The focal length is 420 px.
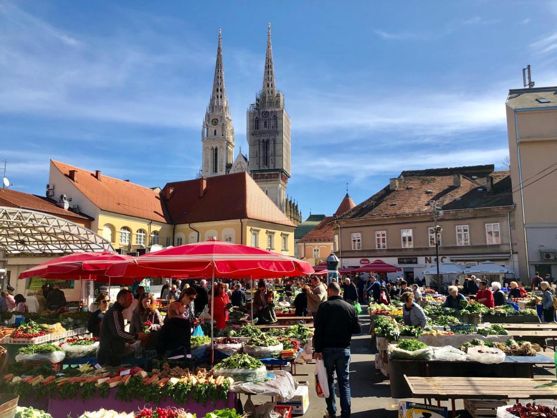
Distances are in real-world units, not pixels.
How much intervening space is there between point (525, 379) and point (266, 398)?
4.16 metres

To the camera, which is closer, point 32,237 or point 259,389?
point 259,389

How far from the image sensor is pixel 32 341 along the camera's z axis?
9.20 meters

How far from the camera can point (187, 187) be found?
1969 inches

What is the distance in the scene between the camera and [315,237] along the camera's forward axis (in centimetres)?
6944

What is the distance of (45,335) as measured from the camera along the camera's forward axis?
962cm

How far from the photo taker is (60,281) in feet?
70.0

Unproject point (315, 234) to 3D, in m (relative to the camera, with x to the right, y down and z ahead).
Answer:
(6.11, 4.23, 70.00)

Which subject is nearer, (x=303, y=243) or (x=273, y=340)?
(x=273, y=340)

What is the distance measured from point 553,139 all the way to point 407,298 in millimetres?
27912

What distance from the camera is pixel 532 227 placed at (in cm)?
2973

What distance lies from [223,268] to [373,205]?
1284 inches

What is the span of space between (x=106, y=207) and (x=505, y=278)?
32496mm

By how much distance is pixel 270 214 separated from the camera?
4788 cm

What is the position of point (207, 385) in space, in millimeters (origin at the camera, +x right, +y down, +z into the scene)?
(-928, 2309, 5527)

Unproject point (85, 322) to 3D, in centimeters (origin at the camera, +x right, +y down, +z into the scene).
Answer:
(-554, 327, 1212)

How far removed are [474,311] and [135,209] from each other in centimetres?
3539

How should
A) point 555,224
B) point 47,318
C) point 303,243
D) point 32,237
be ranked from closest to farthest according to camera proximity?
point 47,318 → point 32,237 → point 555,224 → point 303,243

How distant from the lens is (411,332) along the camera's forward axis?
8.95 m

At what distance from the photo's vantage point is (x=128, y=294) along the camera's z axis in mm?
7133

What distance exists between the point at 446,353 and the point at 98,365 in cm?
581

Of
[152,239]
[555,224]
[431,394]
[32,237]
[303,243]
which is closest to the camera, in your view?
[431,394]

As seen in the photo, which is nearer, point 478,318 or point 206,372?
point 206,372
